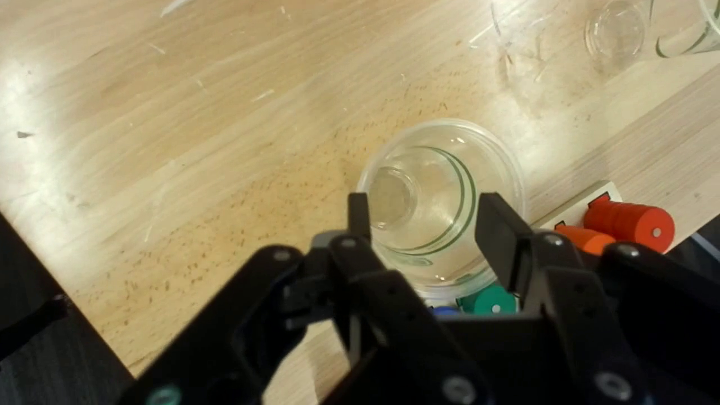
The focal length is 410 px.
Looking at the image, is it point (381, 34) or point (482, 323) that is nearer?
point (482, 323)

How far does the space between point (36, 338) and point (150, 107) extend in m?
1.125

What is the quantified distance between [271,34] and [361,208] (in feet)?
0.663

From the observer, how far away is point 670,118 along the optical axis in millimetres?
367

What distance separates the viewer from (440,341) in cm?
7.9

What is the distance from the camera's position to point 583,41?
346 mm

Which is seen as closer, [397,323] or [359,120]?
[397,323]

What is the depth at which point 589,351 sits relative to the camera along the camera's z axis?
77 millimetres

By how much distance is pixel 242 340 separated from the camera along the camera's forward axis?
89mm

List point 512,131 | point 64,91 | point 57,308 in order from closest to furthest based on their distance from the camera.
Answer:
point 64,91 → point 512,131 → point 57,308

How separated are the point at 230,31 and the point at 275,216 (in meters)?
0.137

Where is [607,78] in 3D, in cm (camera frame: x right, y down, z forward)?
(20.9, -10.3, 35.2)

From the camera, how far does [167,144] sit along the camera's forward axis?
11.52 inches

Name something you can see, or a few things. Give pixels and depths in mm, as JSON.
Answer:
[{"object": "board", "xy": [572, 211], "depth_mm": 348}]

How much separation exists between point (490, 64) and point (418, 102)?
68mm

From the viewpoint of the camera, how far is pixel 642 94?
36.0 cm

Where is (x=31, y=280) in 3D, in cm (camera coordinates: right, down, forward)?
(-86.2, 21.5, 106.5)

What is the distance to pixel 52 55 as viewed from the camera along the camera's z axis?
27.4 cm
